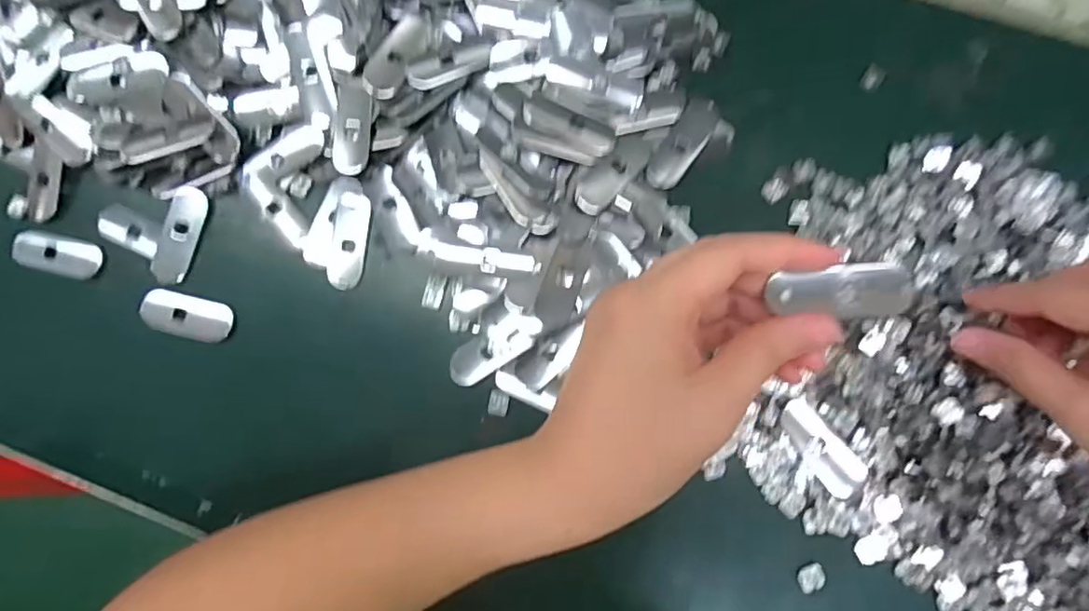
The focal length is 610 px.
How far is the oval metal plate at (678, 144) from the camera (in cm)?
32.3
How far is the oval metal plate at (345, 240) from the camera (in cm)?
32.8
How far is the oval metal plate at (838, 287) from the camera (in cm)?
22.3
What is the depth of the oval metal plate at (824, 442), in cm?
29.8
